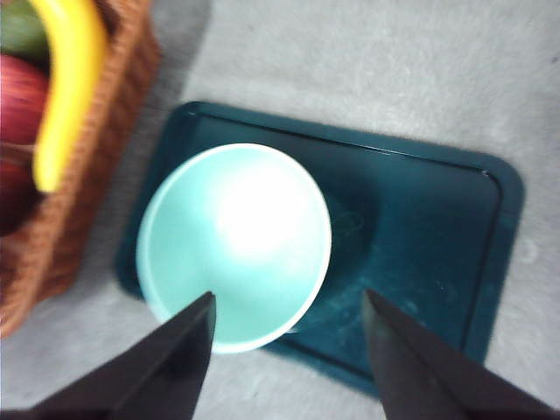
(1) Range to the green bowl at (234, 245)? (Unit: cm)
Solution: 29.2
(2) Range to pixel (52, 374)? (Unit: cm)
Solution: 32.0
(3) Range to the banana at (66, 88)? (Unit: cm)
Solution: 29.8
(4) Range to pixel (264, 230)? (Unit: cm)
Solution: 28.8
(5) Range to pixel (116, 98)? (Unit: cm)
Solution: 29.7
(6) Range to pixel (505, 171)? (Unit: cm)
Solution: 24.3
